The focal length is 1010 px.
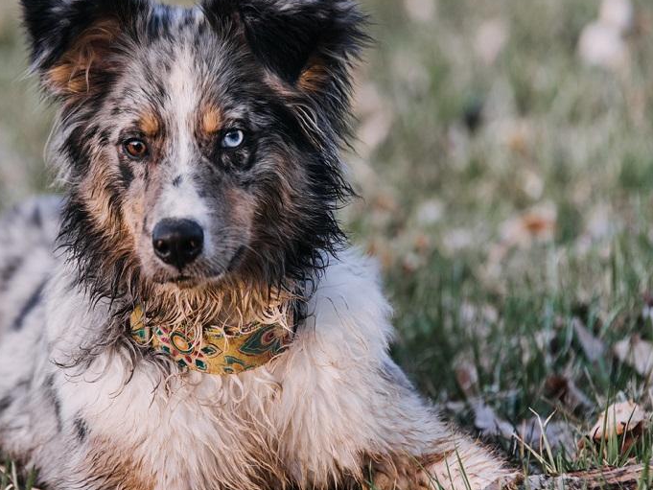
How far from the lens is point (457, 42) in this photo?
7152 mm

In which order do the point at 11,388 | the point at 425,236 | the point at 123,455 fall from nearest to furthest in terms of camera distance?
the point at 123,455
the point at 11,388
the point at 425,236

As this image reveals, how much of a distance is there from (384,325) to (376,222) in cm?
231

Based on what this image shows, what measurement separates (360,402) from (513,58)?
13.5 ft

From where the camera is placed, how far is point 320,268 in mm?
3270

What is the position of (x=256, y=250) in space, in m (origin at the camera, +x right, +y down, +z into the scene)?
(-0.22, 0.02, 3.12)

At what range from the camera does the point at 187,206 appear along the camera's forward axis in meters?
2.88

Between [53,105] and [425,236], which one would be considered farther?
[425,236]

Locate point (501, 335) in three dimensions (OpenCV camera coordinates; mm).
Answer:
(693, 359, 4071)

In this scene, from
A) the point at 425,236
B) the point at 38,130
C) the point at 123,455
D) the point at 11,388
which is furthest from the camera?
the point at 38,130

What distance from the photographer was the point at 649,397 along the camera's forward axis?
3.45 m

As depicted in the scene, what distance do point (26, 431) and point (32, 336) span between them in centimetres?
40

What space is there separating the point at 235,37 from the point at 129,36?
0.35 m

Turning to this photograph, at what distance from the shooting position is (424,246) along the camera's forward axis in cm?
519

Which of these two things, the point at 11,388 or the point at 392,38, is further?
the point at 392,38

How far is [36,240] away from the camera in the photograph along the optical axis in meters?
4.65

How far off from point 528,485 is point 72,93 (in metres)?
1.89

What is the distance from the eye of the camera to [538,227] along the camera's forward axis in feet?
17.1

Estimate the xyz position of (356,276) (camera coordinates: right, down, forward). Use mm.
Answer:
(99, 107, 3418)

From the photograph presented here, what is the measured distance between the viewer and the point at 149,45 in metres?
3.22

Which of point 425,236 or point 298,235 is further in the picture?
point 425,236

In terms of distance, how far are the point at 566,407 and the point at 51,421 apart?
1.83 m

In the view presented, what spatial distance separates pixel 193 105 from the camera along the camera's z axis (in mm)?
3075
